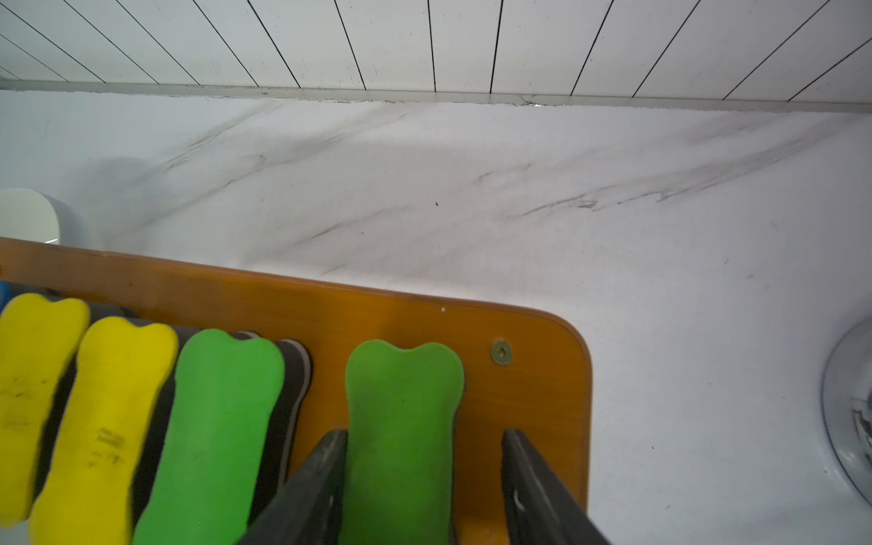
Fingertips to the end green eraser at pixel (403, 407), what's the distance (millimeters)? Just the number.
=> 15
